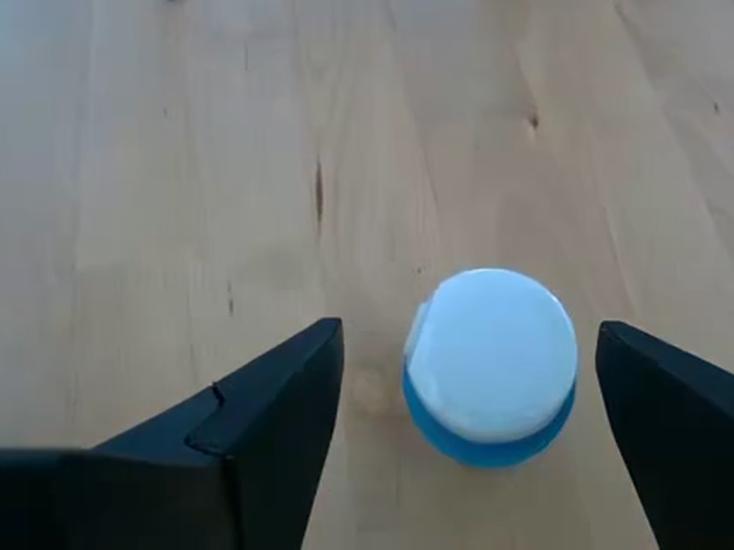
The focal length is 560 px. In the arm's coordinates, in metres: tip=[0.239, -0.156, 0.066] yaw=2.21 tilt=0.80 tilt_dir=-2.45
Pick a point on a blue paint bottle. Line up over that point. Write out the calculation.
Blue paint bottle: pixel (488, 364)
Going straight down, the gripper lands at: (469, 343)
Error right in the image ≈ 0.002 m
Error up in the image ≈ -0.009 m
Image right, in the arm's axes = (cos(yaw), sin(yaw)) = (cos(2.21), sin(2.21)) = (-0.597, 0.803)
Image up, in the arm's axes = (-sin(yaw), cos(yaw)) = (-0.803, -0.597)
Move = error right · image right + error up · image up = 0.002 · (-0.597, 0.803) + (-0.009) · (-0.803, -0.597) = (0.006, 0.007) m
New position = tip + move = (0.239, -0.156) + (0.006, 0.007) = (0.245, -0.149) m
Length of the move = √(0.006² + 0.007²) = 0.009 m
Lined up to begin with (within 0.02 m)? 0.009 < 0.02, so yes
